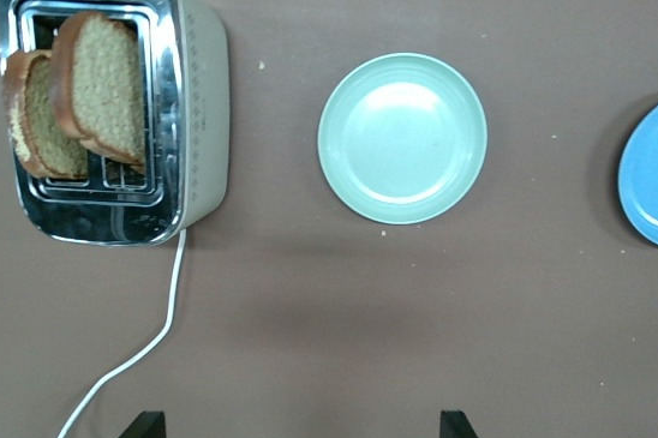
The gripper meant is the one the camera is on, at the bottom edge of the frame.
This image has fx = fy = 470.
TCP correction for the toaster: 18cm to the left, then 7cm up
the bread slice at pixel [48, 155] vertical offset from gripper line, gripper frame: 12cm up
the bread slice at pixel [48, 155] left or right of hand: left
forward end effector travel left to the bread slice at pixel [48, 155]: 23cm
